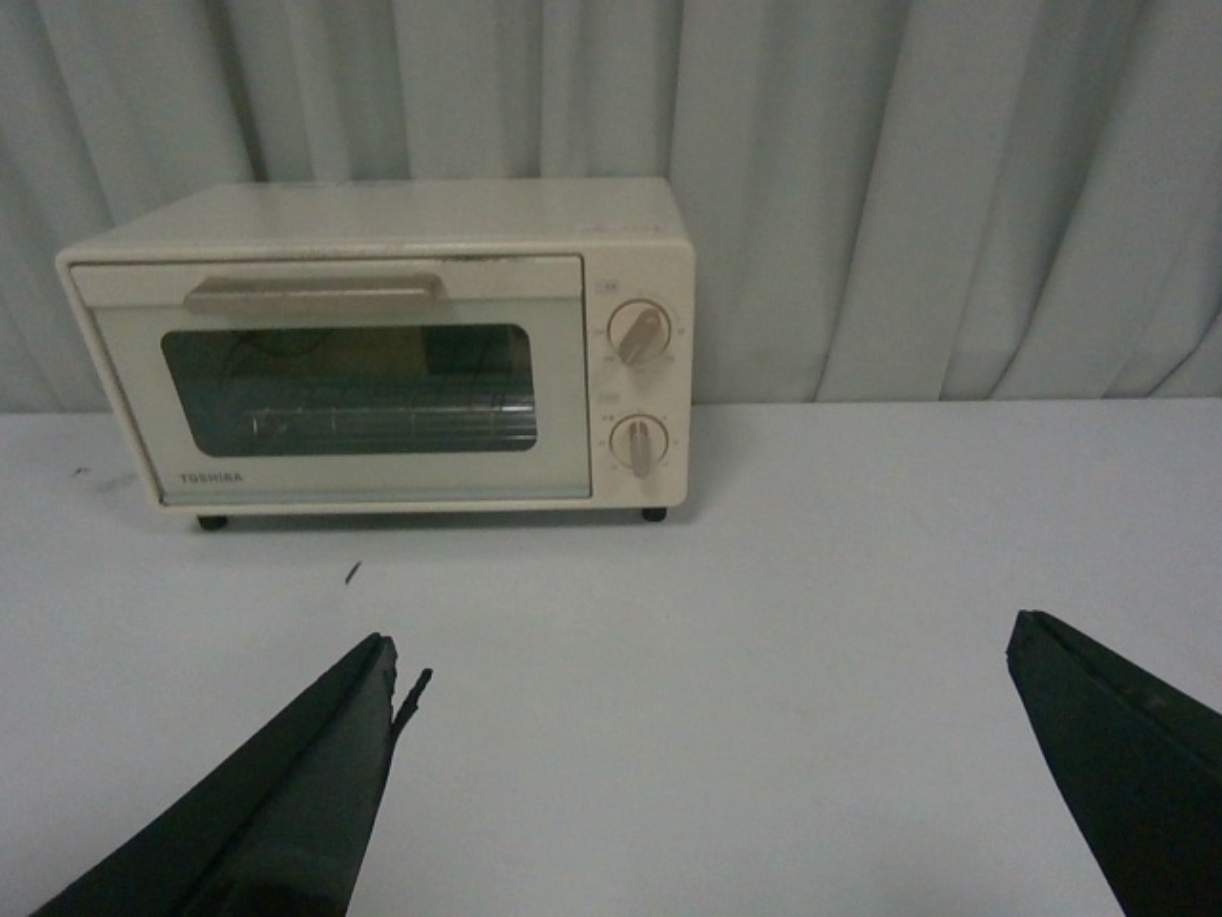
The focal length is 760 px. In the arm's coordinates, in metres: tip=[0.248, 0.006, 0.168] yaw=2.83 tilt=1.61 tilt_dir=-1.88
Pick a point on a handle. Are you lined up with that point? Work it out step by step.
Handle: at (222, 295)
Going straight down, the gripper lands: below the image
Offset right in the image ~ -0.226 m
Offset up in the image ~ 0.337 m
Image right, in the arm's axes = (cos(yaw), sin(yaw)) = (cos(2.83), sin(2.83)) = (-0.952, 0.307)
Image up, in the arm's axes = (-sin(yaw), cos(yaw)) = (-0.307, -0.952)
Move = offset right * image right + offset up * image up = -0.226 * (-0.952, 0.307) + 0.337 * (-0.307, -0.952) = (0.112, -0.390) m
New position = tip + move = (0.248, 0.006) + (0.112, -0.390) = (0.360, -0.384) m
Distance to move = sqrt(0.112**2 + (-0.390)**2) = 0.406 m
Lined up (within 0.02 m)? 0.406 >= 0.02, so no
